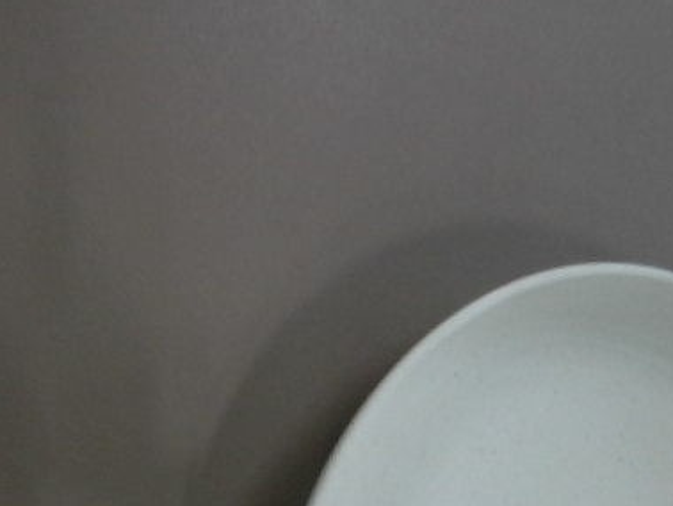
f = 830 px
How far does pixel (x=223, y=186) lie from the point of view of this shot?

20.7 centimeters.

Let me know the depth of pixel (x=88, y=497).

18.4 centimeters.

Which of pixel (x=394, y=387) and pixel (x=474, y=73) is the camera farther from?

Pixel (x=474, y=73).

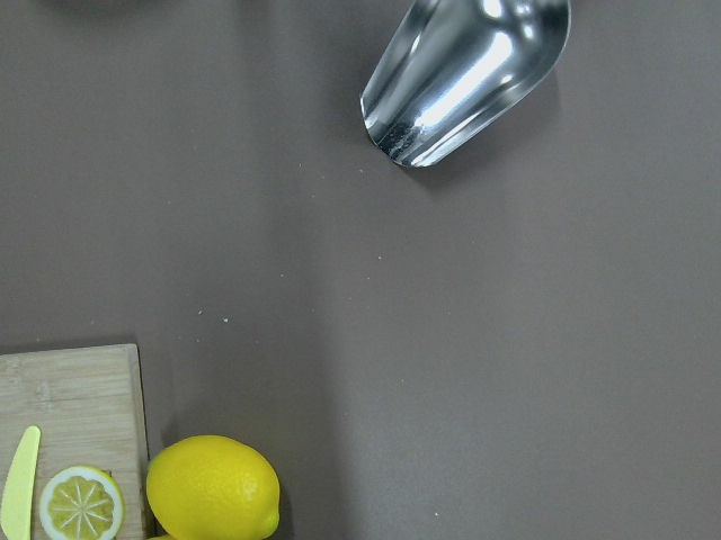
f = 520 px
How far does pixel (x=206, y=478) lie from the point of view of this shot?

31.7 centimeters.

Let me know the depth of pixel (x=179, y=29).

38.2 centimeters.

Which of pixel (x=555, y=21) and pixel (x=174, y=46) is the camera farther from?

Pixel (x=174, y=46).

